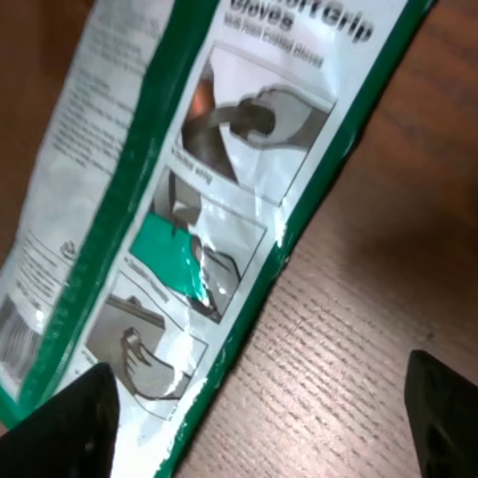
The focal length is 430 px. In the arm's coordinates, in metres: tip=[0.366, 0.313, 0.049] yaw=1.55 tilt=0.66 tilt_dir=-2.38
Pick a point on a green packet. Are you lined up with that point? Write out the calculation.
Green packet: at (221, 93)
Going straight down, the gripper lands at: (333, 344)
Error right in the image ≈ -0.035 m
Error up in the image ≈ 0.085 m
Image right, in the arm's axes = (cos(yaw), sin(yaw)) = (cos(1.55), sin(1.55)) = (0.021, 1.000)
Image up, in the arm's axes = (-sin(yaw), cos(yaw)) = (-1.000, 0.021)
Move = error right × image right + error up × image up = -0.035 × (0.021, 1.000) + 0.085 × (-1.000, 0.021) = (-0.086, -0.033) m
New position = tip + move = (0.366, 0.313) + (-0.086, -0.033) = (0.280, 0.280) m
Length of the move = √((-0.086)² + (-0.033)²) = 0.092 m
Lined up (within 0.02 m)? 0.092 ≥ 0.02, so no
